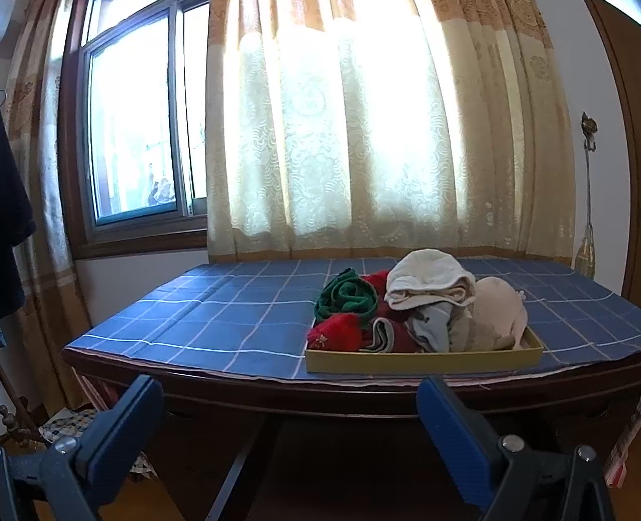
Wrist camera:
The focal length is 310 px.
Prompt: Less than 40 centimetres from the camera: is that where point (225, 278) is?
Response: No

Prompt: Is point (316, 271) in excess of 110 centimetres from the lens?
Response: No

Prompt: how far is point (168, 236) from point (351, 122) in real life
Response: 71.1 centimetres

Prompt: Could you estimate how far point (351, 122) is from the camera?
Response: 76.0 centimetres

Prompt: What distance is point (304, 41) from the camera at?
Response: 71.7 centimetres

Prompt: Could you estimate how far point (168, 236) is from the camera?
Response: 98.3 centimetres

